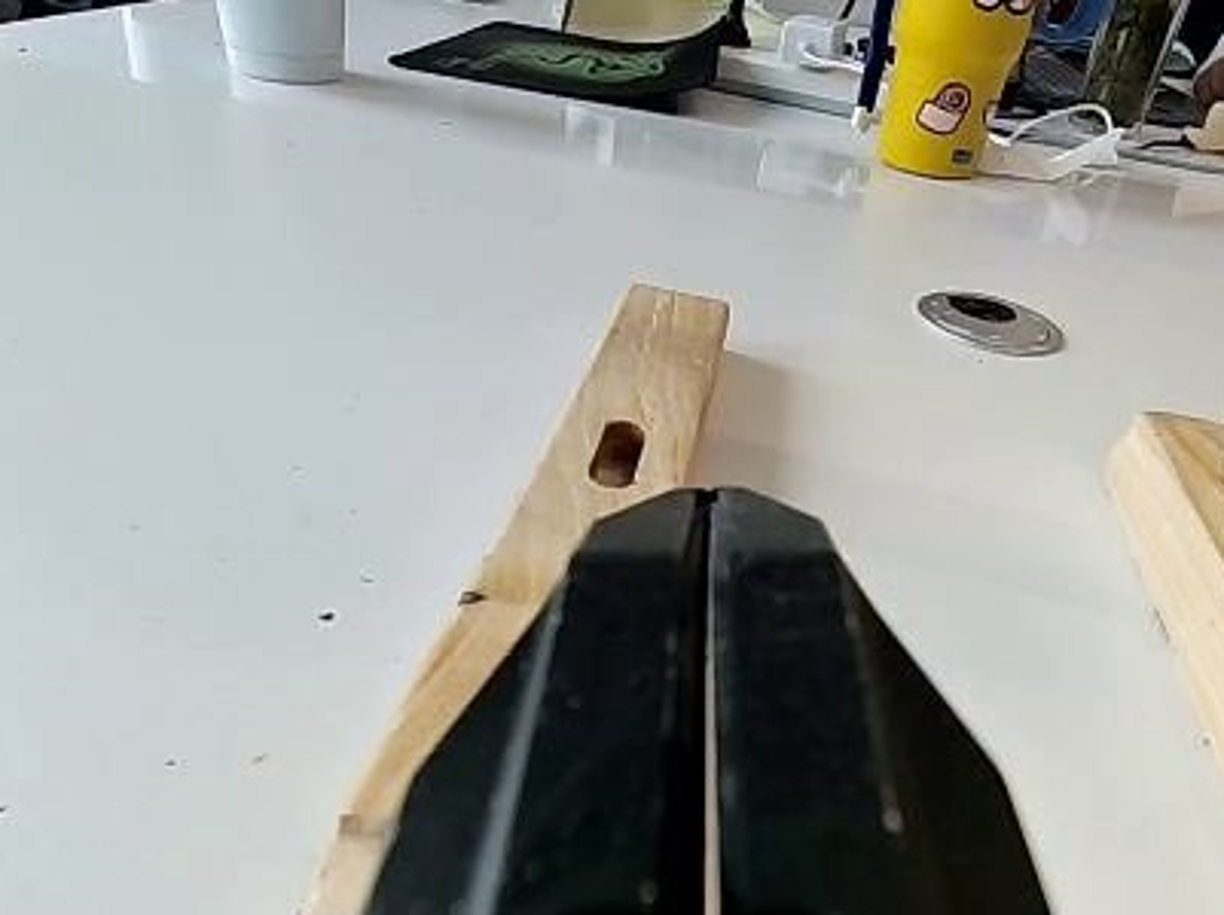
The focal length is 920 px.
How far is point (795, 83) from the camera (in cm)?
74.2
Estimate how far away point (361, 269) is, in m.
0.34
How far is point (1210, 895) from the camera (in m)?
0.16
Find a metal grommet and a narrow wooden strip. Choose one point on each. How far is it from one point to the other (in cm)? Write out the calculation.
Metal grommet: pixel (993, 324), depth ~ 36.9 cm
Narrow wooden strip: pixel (627, 440), depth ~ 22.9 cm
Offset in the image plane ~ 14.4 cm
Depth offset = 36.9 - 22.9 = 14.0 cm
Distance = sqrt(offset in the image plane**2 + depth offset**2) = sqrt(14.4**2 + 14.0**2) = 20.1 cm
